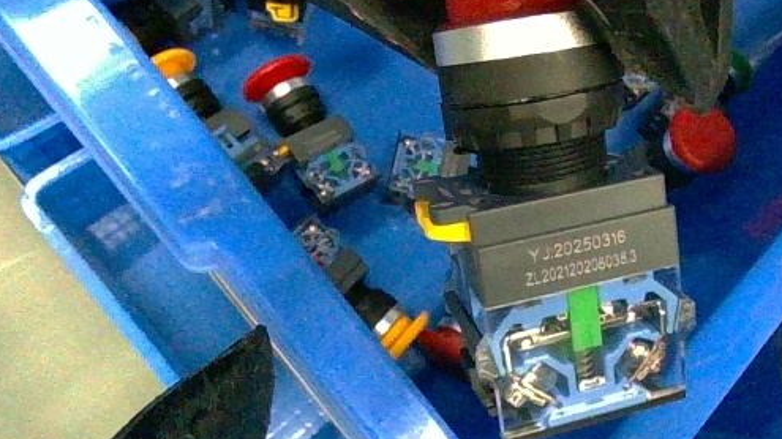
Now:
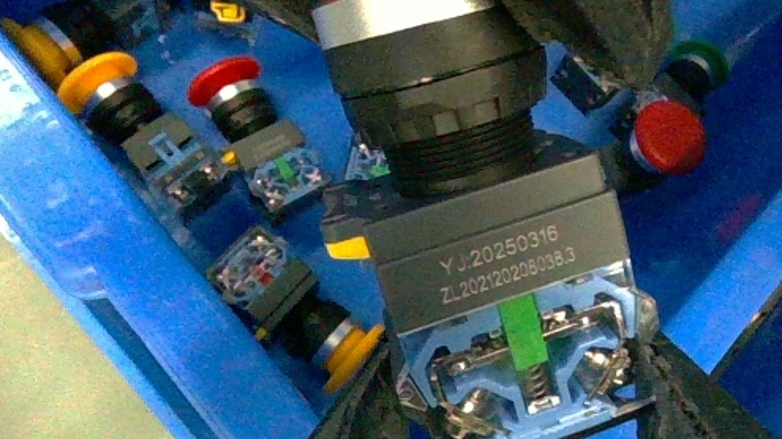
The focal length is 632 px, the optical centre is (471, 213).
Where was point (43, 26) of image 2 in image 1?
hidden
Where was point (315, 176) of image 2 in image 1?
[363, 169]
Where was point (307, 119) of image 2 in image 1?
[352, 116]
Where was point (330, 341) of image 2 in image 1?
[382, 325]
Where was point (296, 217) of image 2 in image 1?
[344, 209]
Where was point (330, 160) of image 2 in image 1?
[377, 154]
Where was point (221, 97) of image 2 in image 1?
[275, 93]
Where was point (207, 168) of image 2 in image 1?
[264, 160]
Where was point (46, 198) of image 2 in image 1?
[170, 179]
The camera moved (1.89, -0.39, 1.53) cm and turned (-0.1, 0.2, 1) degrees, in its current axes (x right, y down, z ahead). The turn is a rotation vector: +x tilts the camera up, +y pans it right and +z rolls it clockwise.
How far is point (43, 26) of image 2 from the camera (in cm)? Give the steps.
In image 1: hidden, so can't triangulate
Estimated depth: about 28.5 cm
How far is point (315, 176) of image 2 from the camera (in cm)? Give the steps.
In image 1: (363, 169)
Lens distortion: small
Corrected for the turn = (363, 169) rotated by (0.1, -0.2, -1) degrees = (360, 170)
Parallax in x = 360 - 315 = 45 px
Pixels from centre = 360 - 471 = -111 px
Depth = (focal length * move right - pixels from centre * move ahead) / parallax = (632 * 1.89 - (-111) * 1.53) / 45 = (1194.48 - (-169.83)) / 45 = 1364.31 / 45 = 30.3 cm
